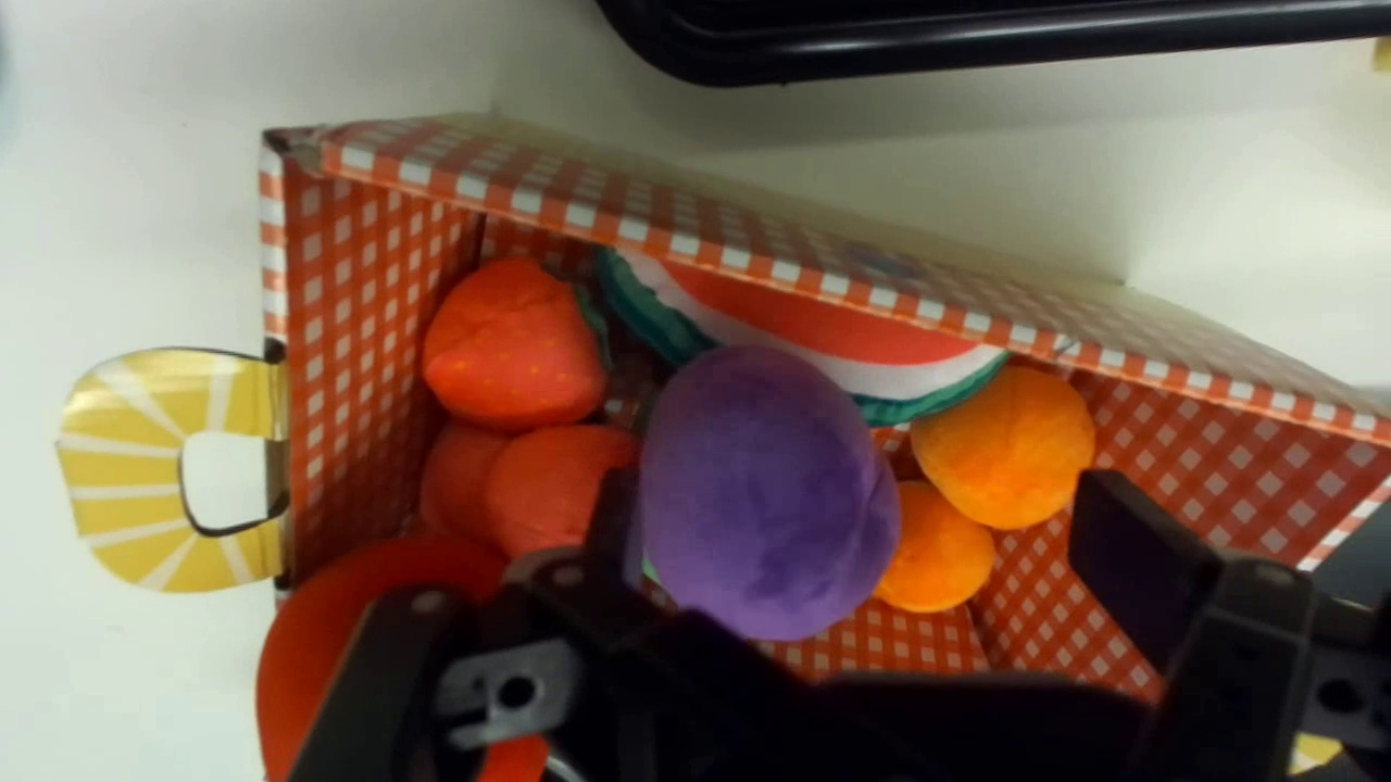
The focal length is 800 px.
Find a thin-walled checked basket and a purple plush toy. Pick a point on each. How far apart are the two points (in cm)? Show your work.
Thin-walled checked basket: at (353, 325), depth ≈ 20.7 cm
Purple plush toy: at (765, 494), depth ≈ 19.3 cm
Difference in the image plane ≈ 11.4 cm
Depth difference = 20.7 - 19.3 = 1.4 cm
Straight-line distance = √(difference in the image plane² + depth difference²) = √(11.4² + 1.4²) = 11.5 cm
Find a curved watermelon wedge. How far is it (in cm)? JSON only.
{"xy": [803, 325], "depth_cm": 22.7}
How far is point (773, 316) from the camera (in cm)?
22.6
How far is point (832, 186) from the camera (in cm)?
26.0
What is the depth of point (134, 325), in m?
0.293
